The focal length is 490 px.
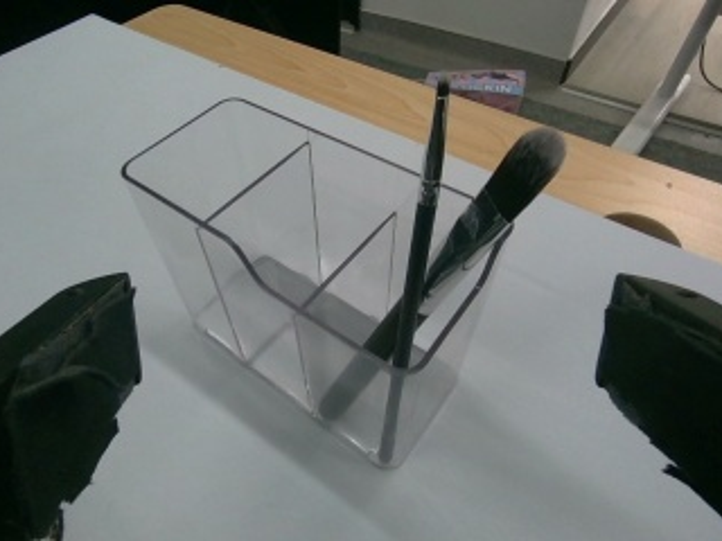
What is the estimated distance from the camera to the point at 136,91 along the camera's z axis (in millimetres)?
393

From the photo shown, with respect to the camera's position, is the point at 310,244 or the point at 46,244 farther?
the point at 46,244

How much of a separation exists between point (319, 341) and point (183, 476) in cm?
10.1

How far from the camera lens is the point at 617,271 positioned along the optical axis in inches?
10.75

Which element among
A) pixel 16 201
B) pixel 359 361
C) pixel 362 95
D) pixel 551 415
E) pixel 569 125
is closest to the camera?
pixel 359 361

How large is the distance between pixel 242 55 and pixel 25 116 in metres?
0.20

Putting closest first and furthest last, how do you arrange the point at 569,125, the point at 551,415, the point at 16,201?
the point at 551,415 < the point at 16,201 < the point at 569,125

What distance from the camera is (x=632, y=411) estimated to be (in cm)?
8.7

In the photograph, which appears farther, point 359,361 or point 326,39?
point 326,39

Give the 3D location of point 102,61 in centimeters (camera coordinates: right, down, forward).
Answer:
(-23.4, -19.0, 42.4)

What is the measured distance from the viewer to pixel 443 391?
0.660 feet

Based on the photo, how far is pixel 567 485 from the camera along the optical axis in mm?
203

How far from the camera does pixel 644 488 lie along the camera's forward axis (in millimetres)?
204

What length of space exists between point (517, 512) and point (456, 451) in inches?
1.22

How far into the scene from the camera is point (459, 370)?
22.0 centimetres

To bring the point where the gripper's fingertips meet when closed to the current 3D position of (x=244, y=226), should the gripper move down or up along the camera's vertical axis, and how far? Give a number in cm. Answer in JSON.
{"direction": "up", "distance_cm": 2.3}

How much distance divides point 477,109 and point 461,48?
1.39 meters

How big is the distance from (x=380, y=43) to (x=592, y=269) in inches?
65.52

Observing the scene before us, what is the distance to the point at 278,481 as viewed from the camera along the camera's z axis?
0.20 metres

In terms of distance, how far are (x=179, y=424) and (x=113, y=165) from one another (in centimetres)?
20.7

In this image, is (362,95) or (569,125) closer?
(362,95)

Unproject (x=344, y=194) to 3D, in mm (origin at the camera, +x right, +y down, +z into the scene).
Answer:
(-7, -31, 199)

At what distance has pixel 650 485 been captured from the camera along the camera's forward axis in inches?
8.04

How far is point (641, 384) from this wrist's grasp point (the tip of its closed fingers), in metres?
0.06

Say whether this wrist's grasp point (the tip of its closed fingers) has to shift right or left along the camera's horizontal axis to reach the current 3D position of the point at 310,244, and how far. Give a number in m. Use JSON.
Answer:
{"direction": "left", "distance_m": 0.023}

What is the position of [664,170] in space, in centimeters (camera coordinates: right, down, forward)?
(21.1, -7.0, 35.9)

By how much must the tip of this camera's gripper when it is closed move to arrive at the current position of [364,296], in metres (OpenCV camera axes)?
(0.002, 0.004, 0.085)
